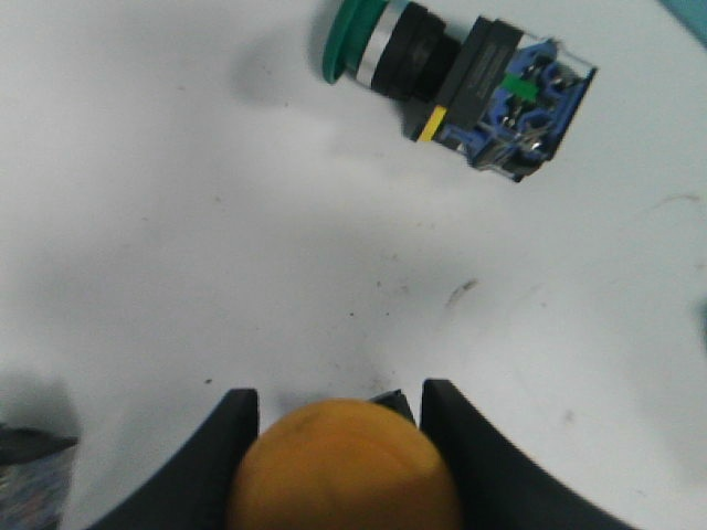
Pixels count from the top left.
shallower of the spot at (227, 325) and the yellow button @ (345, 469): yellow button @ (345, 469)
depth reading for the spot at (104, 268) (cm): 19
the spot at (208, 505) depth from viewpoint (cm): 8
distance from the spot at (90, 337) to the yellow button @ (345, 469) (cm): 14
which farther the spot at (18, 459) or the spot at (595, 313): spot at (595, 313)
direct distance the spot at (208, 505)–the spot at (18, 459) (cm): 11
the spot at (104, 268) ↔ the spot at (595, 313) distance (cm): 17
